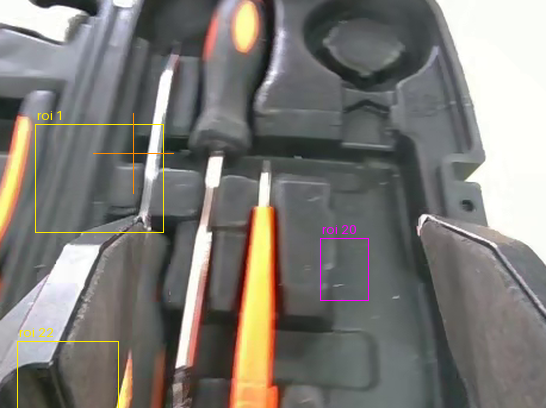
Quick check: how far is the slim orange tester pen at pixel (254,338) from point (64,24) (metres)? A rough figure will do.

0.16

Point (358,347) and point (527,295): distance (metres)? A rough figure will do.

0.09

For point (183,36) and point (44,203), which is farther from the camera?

point (183,36)

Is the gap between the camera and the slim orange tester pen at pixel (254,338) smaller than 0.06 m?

no

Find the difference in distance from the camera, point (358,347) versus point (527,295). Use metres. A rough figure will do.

0.09

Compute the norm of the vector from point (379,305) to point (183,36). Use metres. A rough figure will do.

0.15

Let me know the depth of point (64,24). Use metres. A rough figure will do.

0.21

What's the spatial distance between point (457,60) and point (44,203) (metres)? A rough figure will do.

0.17

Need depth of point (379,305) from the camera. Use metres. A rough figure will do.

0.16

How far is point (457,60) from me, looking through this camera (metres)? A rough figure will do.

0.20

